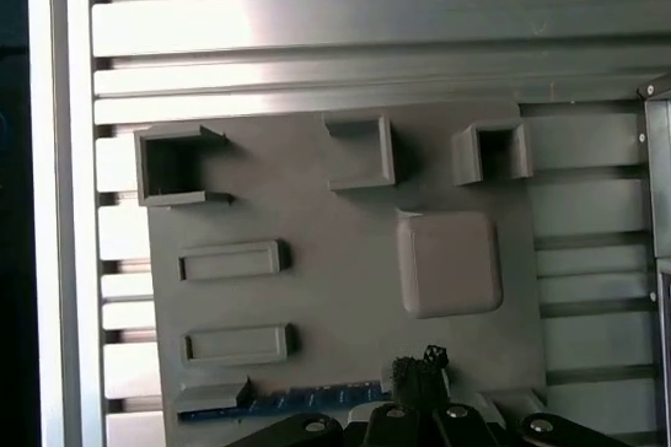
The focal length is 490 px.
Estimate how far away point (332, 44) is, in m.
0.29
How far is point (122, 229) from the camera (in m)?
0.28
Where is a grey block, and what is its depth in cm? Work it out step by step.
Position in the image: (171, 150)
Opposite edges: (181, 126), (185, 204)
Apparent size = √((185 − 181)² + (204 − 126)²) = 78 px
True size ≈ 3.9 cm
Depth = focal length × true size ÷ apparent size = 490 × 3.9 ÷ 78 = 24.5 cm
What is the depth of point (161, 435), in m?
0.28
